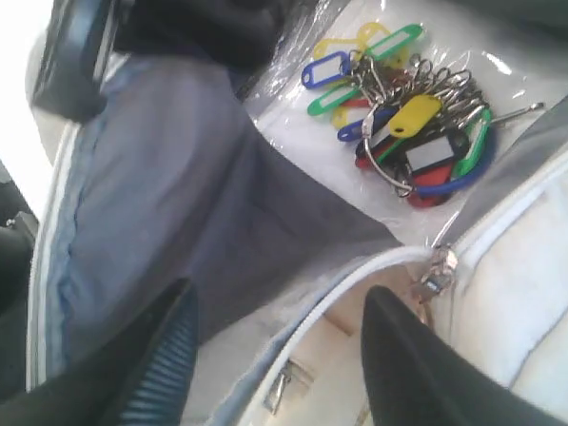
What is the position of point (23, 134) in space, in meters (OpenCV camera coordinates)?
(-0.352, -0.106, 0.635)

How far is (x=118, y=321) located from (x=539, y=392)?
15.3 cm

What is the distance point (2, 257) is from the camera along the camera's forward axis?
0.491 m

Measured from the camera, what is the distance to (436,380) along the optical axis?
7.8 centimetres

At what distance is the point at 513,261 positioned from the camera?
177 millimetres

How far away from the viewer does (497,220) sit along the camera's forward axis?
181 mm

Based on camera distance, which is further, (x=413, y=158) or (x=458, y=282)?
(x=413, y=158)

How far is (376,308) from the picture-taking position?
10.5 cm

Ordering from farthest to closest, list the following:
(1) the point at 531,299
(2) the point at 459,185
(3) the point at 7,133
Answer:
(3) the point at 7,133 > (2) the point at 459,185 > (1) the point at 531,299

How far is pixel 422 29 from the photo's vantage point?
0.353 m

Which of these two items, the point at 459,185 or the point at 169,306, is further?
the point at 459,185

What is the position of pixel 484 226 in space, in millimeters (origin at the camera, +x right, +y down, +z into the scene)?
(77, 5, 183)

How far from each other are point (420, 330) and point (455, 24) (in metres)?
0.317

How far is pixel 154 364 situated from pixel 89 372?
11 mm

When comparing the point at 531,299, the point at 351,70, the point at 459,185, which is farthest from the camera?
the point at 351,70

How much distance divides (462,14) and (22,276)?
50.1cm

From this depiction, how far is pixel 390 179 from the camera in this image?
323 millimetres

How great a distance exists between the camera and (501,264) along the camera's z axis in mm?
178

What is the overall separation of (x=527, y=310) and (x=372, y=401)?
92 millimetres

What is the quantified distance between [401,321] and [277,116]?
31.9 cm

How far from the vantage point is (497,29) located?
0.332m

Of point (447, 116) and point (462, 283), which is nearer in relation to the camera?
point (462, 283)

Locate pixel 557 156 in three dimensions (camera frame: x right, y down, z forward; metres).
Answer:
(0.104, -0.022, 0.179)
